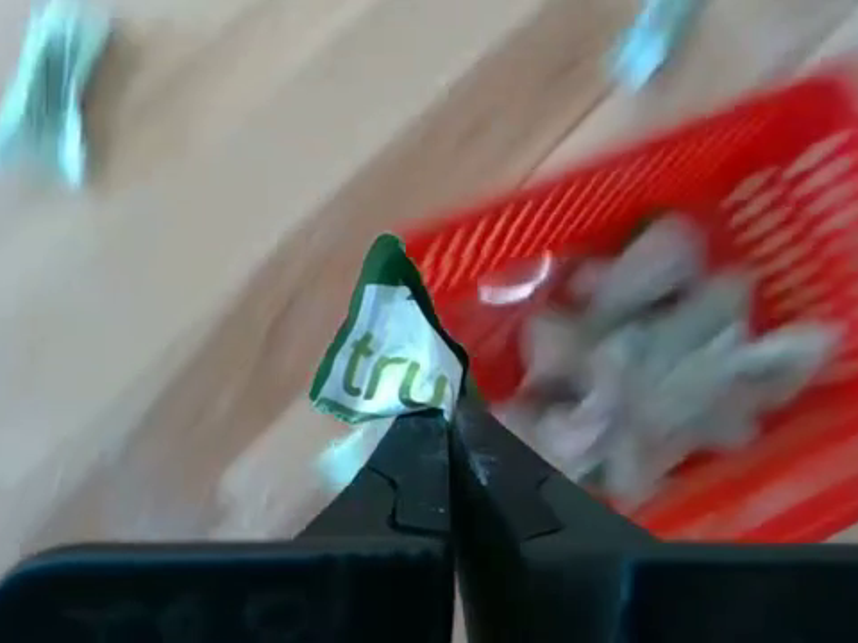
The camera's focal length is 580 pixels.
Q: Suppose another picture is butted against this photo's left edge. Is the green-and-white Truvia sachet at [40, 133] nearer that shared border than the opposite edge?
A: yes
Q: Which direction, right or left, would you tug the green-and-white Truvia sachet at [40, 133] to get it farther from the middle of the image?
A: left
